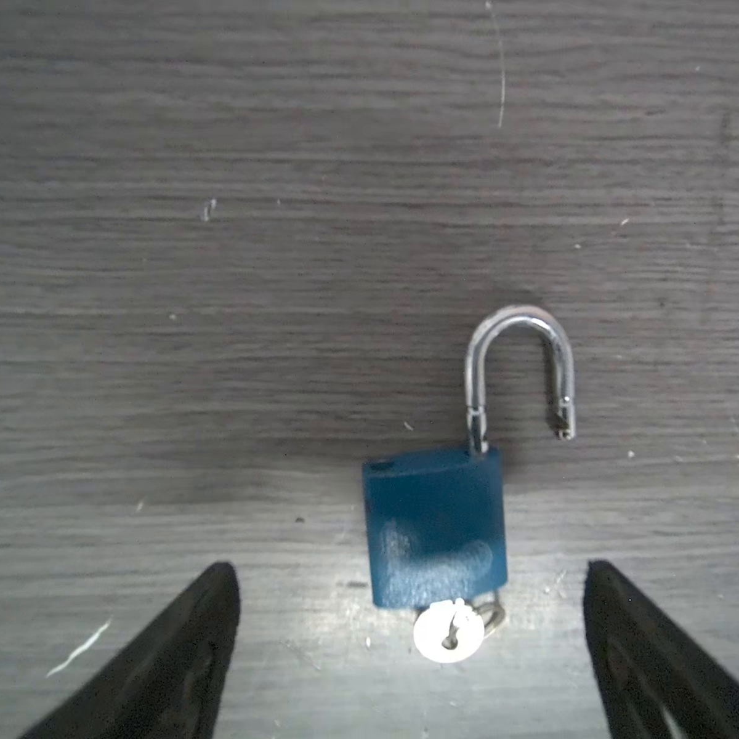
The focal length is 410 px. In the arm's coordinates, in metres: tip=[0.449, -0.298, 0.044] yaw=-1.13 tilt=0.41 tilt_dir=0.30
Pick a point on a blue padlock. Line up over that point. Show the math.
Blue padlock: pixel (435, 524)
Where the gripper would land: (399, 561)
Offset right in the image ≈ 0.009 m
Offset up in the image ≈ 0.009 m
Image right, in the arm's axes = (cos(yaw), sin(yaw)) = (cos(-1.13), sin(-1.13)) = (0.427, -0.904)
Image up, in the arm's axes = (-sin(yaw), cos(yaw)) = (0.904, 0.427)
Move = offset right · image right + offset up · image up = 0.009 · (0.427, -0.904) + 0.009 · (0.904, 0.427) = (0.012, -0.004) m
New position = tip + move = (0.449, -0.298) + (0.012, -0.004) = (0.461, -0.302) m
Distance to move = √(0.012² + (-0.004)²) = 0.013 m
Lined up before the move (within 0.02 m)? 0.013 < 0.02, so yes
